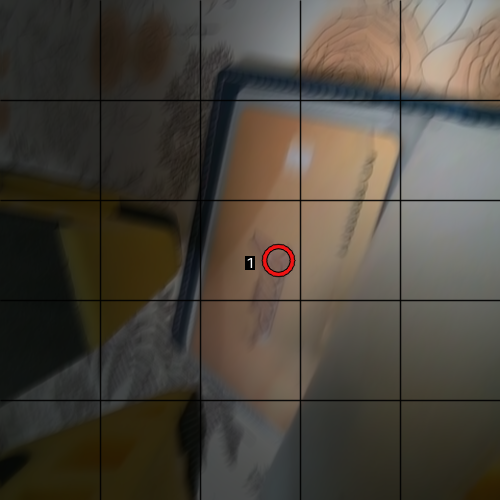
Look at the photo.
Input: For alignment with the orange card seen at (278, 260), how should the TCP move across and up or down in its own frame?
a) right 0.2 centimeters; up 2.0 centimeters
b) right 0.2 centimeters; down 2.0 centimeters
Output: a)
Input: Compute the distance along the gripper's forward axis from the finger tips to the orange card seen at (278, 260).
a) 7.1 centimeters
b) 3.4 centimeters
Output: b)
